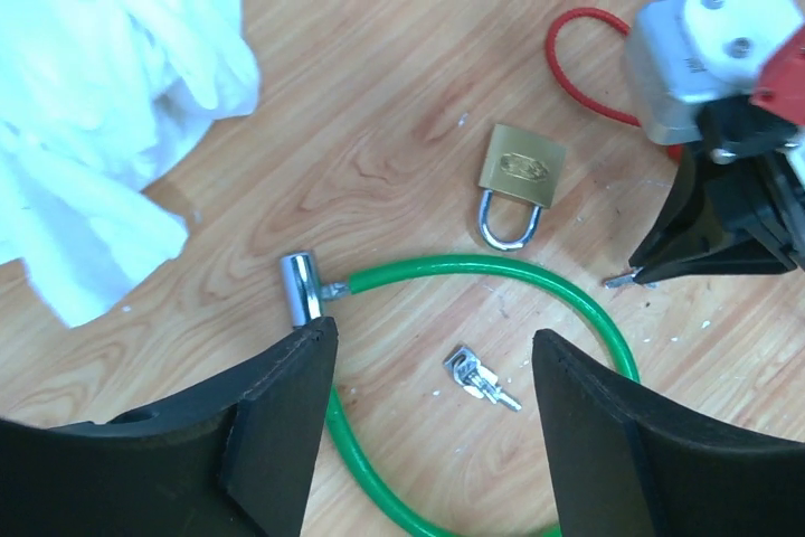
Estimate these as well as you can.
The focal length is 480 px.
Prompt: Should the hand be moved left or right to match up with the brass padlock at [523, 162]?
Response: That's right.

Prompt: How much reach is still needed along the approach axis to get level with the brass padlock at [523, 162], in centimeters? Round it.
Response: That'd be 15 cm.

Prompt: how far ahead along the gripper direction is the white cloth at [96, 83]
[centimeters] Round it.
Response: The white cloth at [96, 83]: 10 cm.

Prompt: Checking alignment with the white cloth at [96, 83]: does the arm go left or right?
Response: The answer is left.

